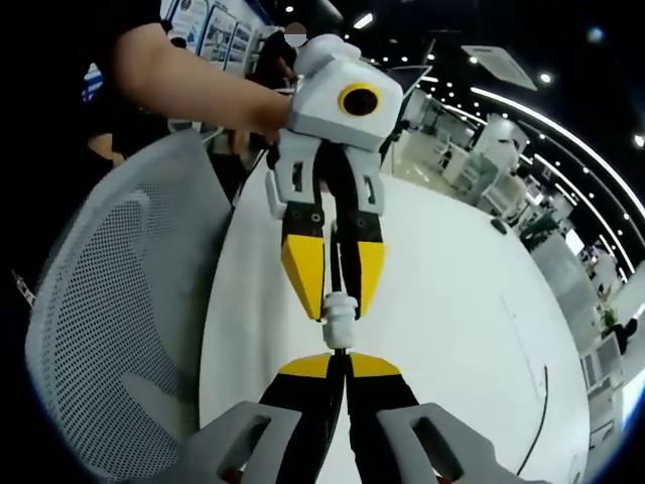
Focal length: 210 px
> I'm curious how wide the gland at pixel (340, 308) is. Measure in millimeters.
17 millimeters
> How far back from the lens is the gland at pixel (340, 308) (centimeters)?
11.4 centimeters
